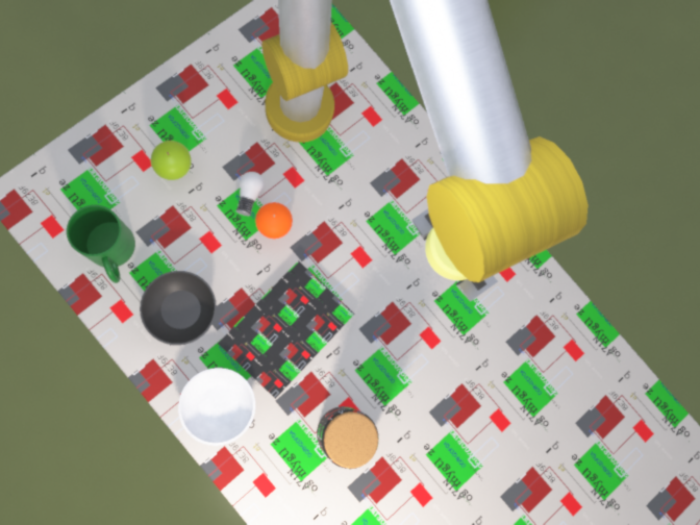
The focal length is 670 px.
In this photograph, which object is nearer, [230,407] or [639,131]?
[230,407]

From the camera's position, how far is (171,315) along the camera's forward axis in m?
1.095

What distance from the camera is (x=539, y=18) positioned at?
220.7 centimetres

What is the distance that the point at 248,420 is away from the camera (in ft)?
3.461

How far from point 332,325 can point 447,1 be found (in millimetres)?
699

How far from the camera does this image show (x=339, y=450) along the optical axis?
3.179 feet

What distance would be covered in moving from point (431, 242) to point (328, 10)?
14.13 inches

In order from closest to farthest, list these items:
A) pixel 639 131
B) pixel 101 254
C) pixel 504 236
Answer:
pixel 504 236 < pixel 101 254 < pixel 639 131

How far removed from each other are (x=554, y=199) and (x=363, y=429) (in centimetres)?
55.7

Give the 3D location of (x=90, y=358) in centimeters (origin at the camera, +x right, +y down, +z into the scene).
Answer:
(-72.6, 26.9, 185.8)

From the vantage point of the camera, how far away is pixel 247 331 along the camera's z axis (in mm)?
1095

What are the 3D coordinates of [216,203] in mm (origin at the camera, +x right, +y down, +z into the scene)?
(-229, -101, 1139)

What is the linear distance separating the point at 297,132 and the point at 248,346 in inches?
14.62

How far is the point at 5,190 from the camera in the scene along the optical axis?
3.613ft

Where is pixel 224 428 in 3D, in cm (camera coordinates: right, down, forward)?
(-20.2, 26.7, 107.0)

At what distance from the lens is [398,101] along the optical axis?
3.973ft

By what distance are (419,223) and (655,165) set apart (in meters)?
1.715

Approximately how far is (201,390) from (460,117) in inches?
28.46

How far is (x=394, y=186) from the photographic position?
3.880ft

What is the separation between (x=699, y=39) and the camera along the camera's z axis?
7.439ft

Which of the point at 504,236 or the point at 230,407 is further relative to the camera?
the point at 230,407

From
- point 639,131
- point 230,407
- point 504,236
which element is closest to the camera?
point 504,236
